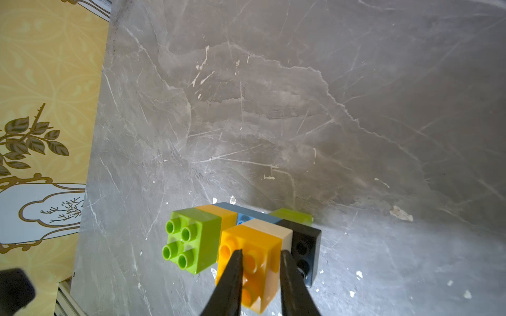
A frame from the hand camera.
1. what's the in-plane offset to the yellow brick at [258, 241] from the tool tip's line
0.1 cm left, 1.3 cm up.
